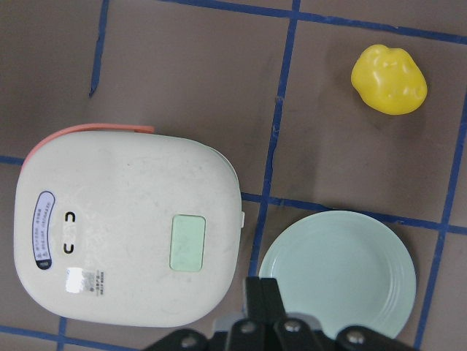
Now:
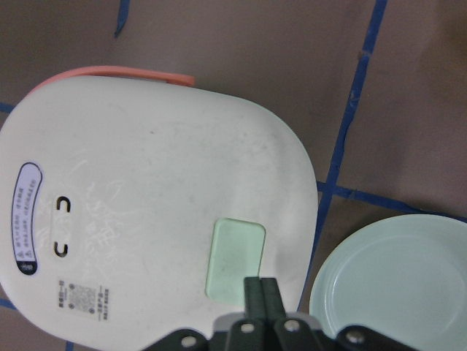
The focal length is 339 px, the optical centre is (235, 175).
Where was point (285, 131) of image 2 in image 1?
[214, 157]
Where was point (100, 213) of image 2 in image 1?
[95, 220]
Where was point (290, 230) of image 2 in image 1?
[221, 219]
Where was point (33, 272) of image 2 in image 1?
[48, 267]
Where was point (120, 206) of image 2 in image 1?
[109, 214]
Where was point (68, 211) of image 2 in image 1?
[73, 221]
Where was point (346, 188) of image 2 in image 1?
[277, 198]
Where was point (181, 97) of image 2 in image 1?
[145, 141]
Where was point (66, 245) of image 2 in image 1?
[72, 245]
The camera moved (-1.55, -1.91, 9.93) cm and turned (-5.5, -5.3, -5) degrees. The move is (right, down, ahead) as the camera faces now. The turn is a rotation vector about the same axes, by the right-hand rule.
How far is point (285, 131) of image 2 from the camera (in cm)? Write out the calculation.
In image 1: (214, 157)
Lens distortion: small
Corrected for the turn = (214, 157) rotated by (5.5, 5.3, 5) degrees = (248, 124)
Parallax in x = 248 - 285 = -37 px
Pixels from centre = 248 - 235 = 13 px
Depth = (focal length * move right - pixels from centre * move ahead) / parallax = (339 * (-1.55) - 13 * 9.93) / (-37) = (-525.45 - 129.09) / (-37) = -654.54 / (-37) = 17.7 cm
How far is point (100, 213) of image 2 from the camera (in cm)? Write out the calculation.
In image 1: (95, 220)
Lens distortion: small
Corrected for the turn = (95, 220) rotated by (5.5, 5.3, 5) degrees = (129, 176)
Parallax in y = 176 - 213 = -37 px
Pixels from centre = 176 - 175 = 1 px
Depth = (focal length * move down - pixels from centre * move ahead) / parallax = (339 * (-1.91) - 1 * 9.93) / (-37) = (-647.49 - 9.93) / (-37) = -657.42 / (-37) = 17.8 cm
